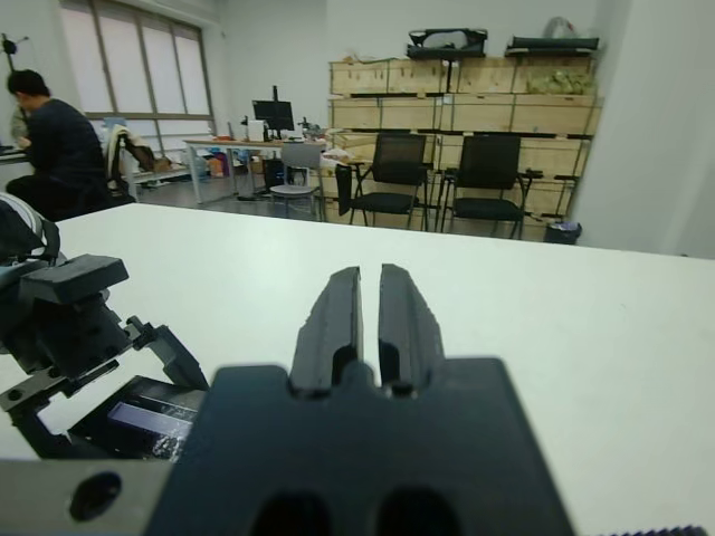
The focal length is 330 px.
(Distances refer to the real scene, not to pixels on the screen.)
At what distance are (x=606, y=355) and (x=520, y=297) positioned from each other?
0.13 m

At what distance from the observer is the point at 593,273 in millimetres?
539

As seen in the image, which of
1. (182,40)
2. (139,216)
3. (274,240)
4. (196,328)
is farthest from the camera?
(182,40)

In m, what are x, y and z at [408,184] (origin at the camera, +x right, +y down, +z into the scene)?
(0.332, -0.861, 2.797)

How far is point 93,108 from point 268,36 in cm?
223.4

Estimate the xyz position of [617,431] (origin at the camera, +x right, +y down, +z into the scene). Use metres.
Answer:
(0.191, 0.112, 0.253)

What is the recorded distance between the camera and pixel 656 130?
7.090ft

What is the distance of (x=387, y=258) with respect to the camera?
57.8 centimetres

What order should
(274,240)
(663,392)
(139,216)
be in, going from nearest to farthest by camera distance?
(663,392) < (274,240) < (139,216)

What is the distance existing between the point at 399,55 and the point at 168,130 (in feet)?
11.13

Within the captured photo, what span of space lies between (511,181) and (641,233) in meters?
0.99

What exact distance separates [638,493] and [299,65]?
497.9cm

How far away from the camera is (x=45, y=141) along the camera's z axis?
164.1 centimetres

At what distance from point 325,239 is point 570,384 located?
491mm

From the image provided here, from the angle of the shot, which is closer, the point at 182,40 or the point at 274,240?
the point at 274,240

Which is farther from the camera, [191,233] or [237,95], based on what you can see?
[237,95]

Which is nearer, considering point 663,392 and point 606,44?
point 663,392

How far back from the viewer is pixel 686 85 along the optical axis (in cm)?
199.9

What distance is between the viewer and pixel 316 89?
4.14 meters

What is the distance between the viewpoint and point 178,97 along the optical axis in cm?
463.3

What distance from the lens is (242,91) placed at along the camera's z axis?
4611 mm

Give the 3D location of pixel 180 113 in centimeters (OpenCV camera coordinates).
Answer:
(-268.7, -247.4, 470.1)

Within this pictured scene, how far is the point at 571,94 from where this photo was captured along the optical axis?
2563mm
